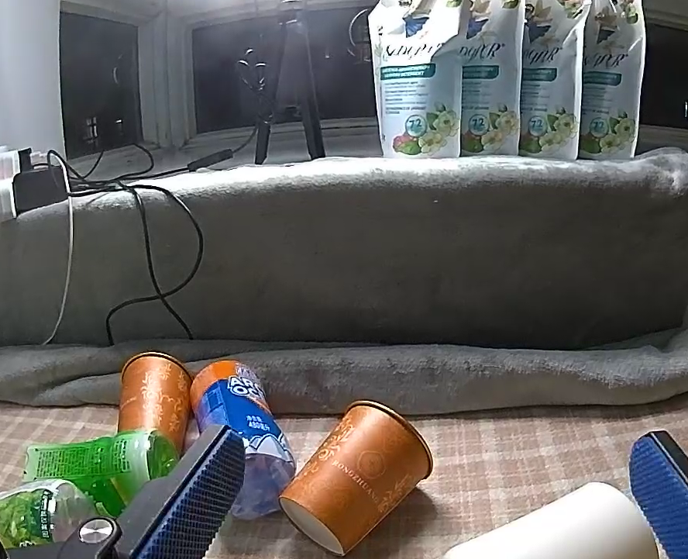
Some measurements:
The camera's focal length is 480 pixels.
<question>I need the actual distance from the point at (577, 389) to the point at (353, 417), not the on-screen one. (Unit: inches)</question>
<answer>About 7.5 inches, straight-line.</answer>
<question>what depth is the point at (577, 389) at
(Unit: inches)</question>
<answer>I'd estimate 13.7 inches.</answer>
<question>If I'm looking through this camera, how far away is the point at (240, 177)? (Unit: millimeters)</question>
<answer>Somewhere near 409 millimeters.</answer>
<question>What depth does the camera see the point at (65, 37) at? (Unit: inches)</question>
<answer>Estimated at 29.0 inches.</answer>
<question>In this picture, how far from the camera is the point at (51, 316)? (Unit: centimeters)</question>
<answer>46.9 centimeters, roughly.</answer>
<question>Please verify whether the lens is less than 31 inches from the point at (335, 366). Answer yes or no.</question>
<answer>yes</answer>
